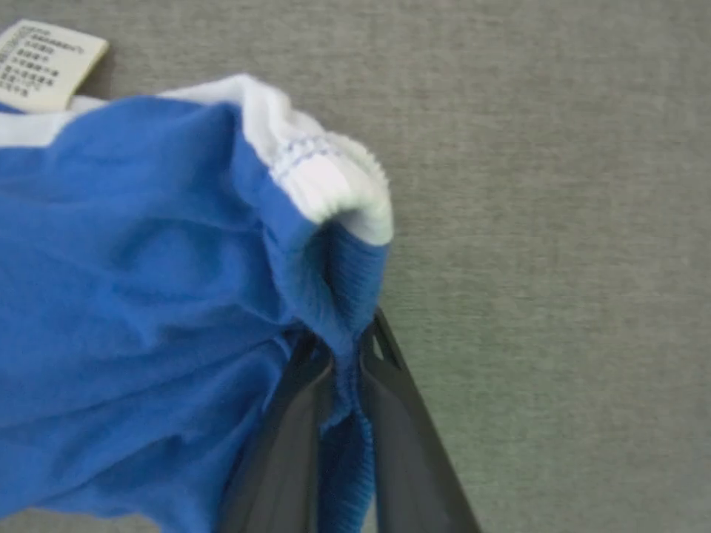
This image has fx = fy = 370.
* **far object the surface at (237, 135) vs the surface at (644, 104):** The surface at (644, 104)
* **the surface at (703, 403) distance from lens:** 12.0 cm
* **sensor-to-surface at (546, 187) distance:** 10.8 cm
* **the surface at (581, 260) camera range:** 11.1 cm
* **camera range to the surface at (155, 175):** 7.6 cm
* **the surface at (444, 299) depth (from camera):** 10.7 cm
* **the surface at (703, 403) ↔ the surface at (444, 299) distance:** 9.9 cm
